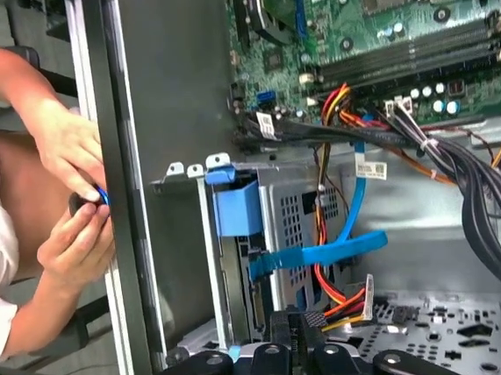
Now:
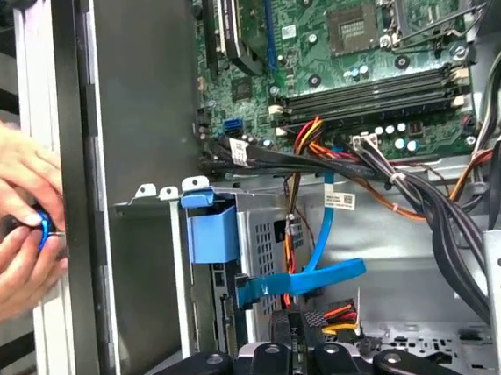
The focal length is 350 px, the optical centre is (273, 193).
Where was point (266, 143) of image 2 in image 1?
[299, 113]
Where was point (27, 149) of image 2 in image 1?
[85, 132]
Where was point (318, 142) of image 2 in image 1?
[348, 110]
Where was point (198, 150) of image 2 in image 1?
[234, 124]
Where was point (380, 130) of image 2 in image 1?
[416, 92]
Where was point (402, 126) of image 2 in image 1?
[440, 87]
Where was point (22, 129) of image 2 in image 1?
[81, 114]
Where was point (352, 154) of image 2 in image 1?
[381, 122]
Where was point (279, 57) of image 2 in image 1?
[308, 22]
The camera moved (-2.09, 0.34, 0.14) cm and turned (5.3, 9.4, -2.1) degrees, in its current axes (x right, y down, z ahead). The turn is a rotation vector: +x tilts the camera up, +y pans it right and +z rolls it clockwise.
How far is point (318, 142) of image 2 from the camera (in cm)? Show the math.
Same point in image 1: (348, 110)
Lens distortion: small
Corrected for the turn = (348, 110) rotated by (-5.3, -9.4, 2.1) degrees = (291, 147)
Parallax in x = 291 - 318 = -27 px
Pixels from centre = 291 - 273 = 18 px
Depth = (focal length × move right - pixels from centre × move ahead) / parallax = (350 × (-2.09) - 18 × 0.14) / (-27) = (-731.5 - 2.52) / (-27) = -734.02 / (-27) = 27.2 cm
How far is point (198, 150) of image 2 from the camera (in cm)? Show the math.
Same point in image 1: (234, 124)
Lens distortion: small
Corrected for the turn = (234, 124) rotated by (-5.3, -9.4, 2.1) degrees = (177, 153)
Parallax in x = 177 - 198 = -21 px
Pixels from centre = 177 - 273 = -96 px
Depth = (focal length × move right - pixels from centre × move ahead) / parallax = (350 × (-2.09) - (-96) × 0.14) / (-21) = (-731.5 - (-13.44)) / (-21) = -718.06 / (-21) = 34.2 cm
